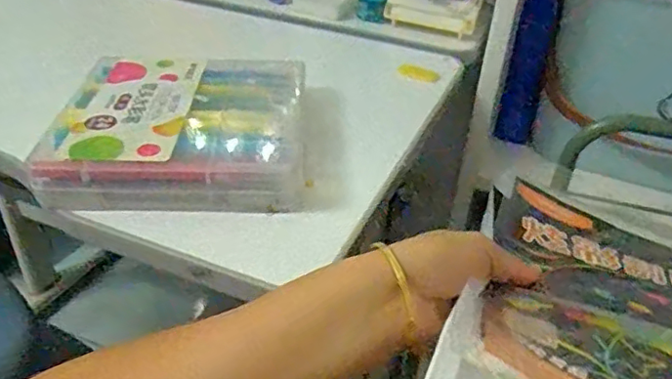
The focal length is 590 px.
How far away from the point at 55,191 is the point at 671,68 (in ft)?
1.84

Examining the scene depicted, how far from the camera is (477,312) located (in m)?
0.30

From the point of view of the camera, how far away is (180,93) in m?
0.47

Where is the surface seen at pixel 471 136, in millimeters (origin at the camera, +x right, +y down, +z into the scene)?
(143, -56, 622)

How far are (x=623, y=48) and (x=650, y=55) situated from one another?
2.5 centimetres

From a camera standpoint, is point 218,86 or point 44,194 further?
point 218,86

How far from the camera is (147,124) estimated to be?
0.43 meters

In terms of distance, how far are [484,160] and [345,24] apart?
0.762 feet

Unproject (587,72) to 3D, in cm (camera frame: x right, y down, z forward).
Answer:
(26.3, -12.2, 61.6)

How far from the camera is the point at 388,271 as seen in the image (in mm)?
321

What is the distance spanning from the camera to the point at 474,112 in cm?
62.1

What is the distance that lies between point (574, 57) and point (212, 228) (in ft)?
1.40

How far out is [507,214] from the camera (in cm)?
42.5

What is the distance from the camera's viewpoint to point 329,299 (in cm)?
31.1

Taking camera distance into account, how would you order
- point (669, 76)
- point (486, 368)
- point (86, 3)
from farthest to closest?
point (86, 3) > point (669, 76) > point (486, 368)

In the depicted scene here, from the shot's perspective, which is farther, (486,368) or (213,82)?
(213,82)

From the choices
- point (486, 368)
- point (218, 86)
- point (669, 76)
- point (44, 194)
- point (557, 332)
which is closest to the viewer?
point (486, 368)

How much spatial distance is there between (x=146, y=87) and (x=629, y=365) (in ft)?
1.27

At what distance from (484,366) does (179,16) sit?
71.3 centimetres

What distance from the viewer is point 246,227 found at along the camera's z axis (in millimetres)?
410

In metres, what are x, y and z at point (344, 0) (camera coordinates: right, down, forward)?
(0.010, -0.227, 0.707)

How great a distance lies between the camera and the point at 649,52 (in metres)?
0.58

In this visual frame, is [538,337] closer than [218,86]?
Yes
